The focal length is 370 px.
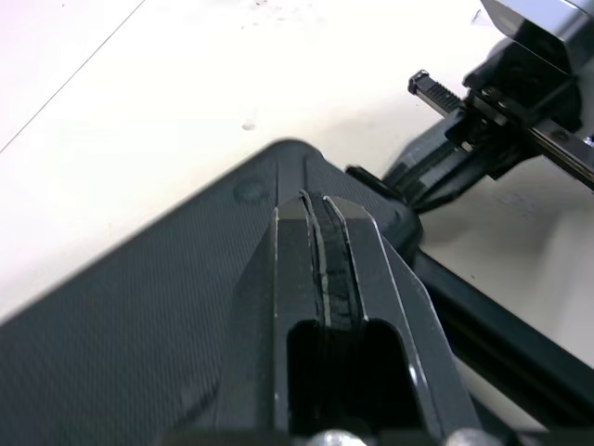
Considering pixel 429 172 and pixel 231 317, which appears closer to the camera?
pixel 231 317

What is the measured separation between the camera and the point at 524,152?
17.8cm

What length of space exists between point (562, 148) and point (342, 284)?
0.146m

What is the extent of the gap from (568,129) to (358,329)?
0.172 meters

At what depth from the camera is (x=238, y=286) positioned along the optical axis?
0.064 m

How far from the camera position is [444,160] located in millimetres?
177

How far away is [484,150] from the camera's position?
17.7 cm

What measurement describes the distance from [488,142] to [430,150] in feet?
0.096

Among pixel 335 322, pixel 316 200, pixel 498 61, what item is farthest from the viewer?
pixel 498 61

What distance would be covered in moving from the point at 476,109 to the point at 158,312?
0.171 metres

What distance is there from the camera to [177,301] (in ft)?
0.359

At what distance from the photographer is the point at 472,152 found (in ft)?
0.583

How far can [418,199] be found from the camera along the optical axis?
0.170 meters

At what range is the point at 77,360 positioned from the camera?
4.13 inches

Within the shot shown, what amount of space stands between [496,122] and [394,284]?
0.496ft

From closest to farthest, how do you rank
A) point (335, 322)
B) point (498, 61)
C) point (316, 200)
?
point (335, 322), point (316, 200), point (498, 61)

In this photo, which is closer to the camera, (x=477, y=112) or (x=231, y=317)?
(x=231, y=317)

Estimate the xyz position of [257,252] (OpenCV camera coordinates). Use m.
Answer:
(-0.008, 0.006, 0.070)

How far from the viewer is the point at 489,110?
0.574ft

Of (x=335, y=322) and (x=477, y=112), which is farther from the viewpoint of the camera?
(x=477, y=112)

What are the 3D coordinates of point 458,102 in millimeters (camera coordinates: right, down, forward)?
(86, -64, 194)

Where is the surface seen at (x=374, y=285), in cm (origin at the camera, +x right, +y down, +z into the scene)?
(1.3, 1.1, 6.1)

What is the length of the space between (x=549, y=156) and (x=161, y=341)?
17.5 cm
